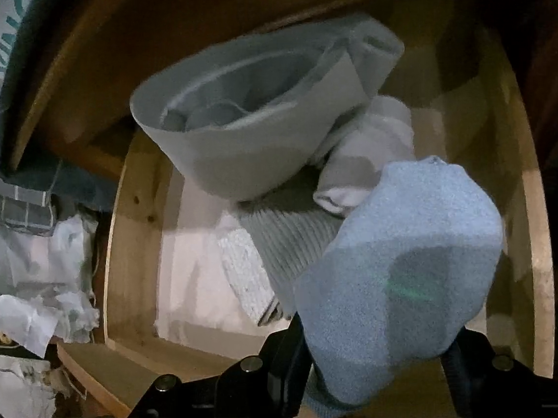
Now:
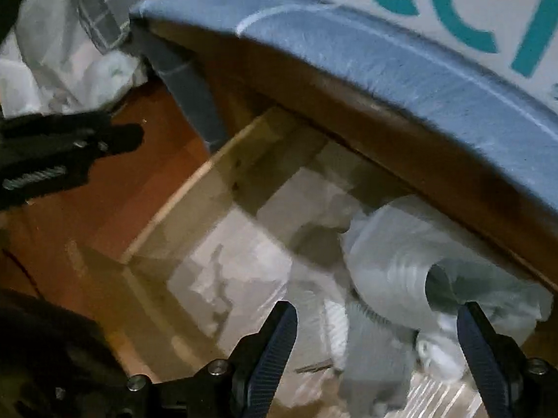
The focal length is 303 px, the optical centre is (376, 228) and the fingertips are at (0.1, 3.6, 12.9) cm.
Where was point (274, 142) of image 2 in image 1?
[155, 162]
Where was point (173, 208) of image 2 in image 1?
[110, 269]
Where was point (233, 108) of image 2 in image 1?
[109, 165]
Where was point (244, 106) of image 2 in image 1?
[109, 156]
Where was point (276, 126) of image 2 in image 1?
[144, 147]
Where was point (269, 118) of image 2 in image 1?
[135, 147]
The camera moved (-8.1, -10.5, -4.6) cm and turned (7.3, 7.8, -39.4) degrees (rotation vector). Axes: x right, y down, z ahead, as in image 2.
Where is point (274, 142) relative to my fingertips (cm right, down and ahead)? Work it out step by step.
In image 1: (155, 162)
Lens distortion: too large to triangulate
Estimated depth ≈ 30.5 cm
Right of the camera ≈ -11.1 cm
Down from the camera ≈ -9.3 cm
Offset = (right, down, depth) − fingertips = (-11.1, -9.3, 30.5) − (0.1, 3.6, 12.9) = (-11.2, -12.9, 17.6) cm
Would closing now pinch that exact spot? no
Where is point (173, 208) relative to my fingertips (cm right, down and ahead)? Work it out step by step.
In image 1: (110, 269)
Lens distortion: too large to triangulate
Estimated depth ≈ 22.6 cm
Right of the camera ≈ -18.1 cm
Down from the camera ≈ -1.8 cm
Offset = (right, down, depth) − fingertips = (-18.1, -1.8, 22.6) − (0.1, 3.6, 12.9) = (-18.2, -5.4, 9.7) cm
Would closing now pinch that exact spot? no
